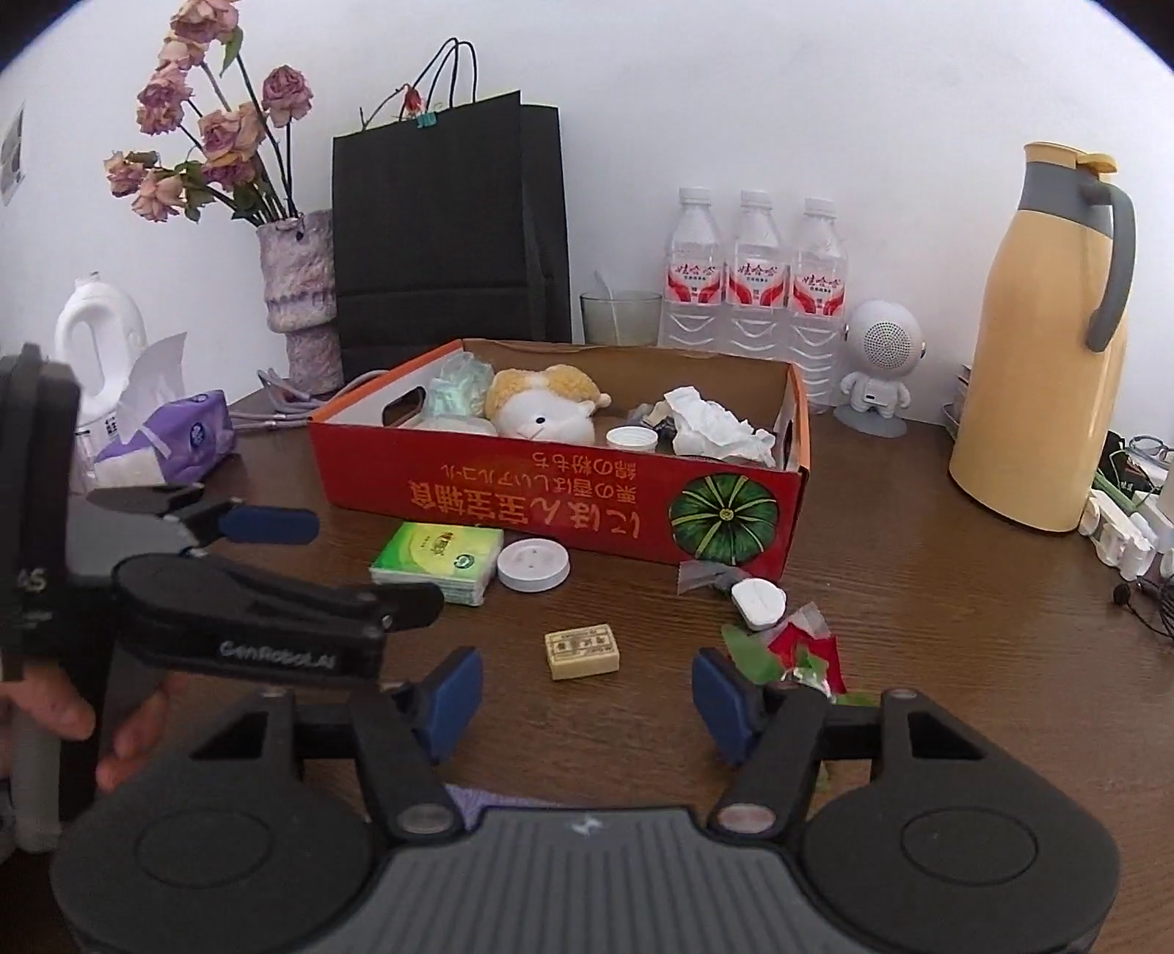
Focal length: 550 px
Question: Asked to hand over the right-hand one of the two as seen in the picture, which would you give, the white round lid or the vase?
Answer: the white round lid

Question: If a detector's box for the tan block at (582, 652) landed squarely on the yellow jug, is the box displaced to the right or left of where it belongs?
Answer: right

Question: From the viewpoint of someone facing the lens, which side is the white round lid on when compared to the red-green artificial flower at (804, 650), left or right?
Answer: right

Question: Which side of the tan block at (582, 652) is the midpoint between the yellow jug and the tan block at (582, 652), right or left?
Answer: right

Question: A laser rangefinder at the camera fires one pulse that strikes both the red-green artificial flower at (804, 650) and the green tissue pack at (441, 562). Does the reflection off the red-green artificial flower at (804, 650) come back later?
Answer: no

